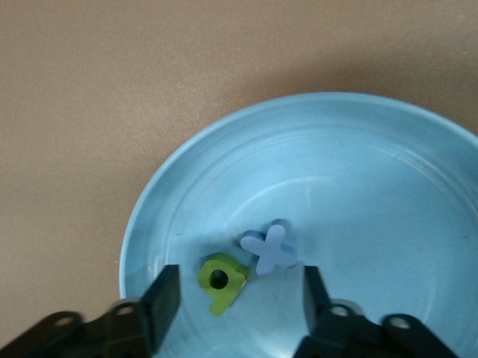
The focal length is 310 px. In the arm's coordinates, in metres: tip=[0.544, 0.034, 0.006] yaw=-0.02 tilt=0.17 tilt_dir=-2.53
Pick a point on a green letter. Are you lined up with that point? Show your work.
Green letter: at (221, 280)
Spot straight below the gripper: (240, 291)
Gap right in the image ≈ -0.012 m
Gap up in the image ≈ 0.003 m
Image right, in the arm's axes = (cos(yaw), sin(yaw)) = (cos(-0.02), sin(-0.02)) = (1.000, -0.020)
Image up, in the arm's axes = (-sin(yaw), cos(yaw)) = (0.020, 1.000)
Move = gap right × image right + gap up × image up = -0.012 × (1.000, -0.020) + 0.003 × (0.020, 1.000) = (-0.012, 0.003) m
New position = tip + move = (0.544, 0.034) + (-0.012, 0.003) = (0.532, 0.037) m
Length of the move = √((-0.012)² + 0.003²) = 0.012 m
Lined up (within 0.02 m)? 0.012 < 0.02, so yes
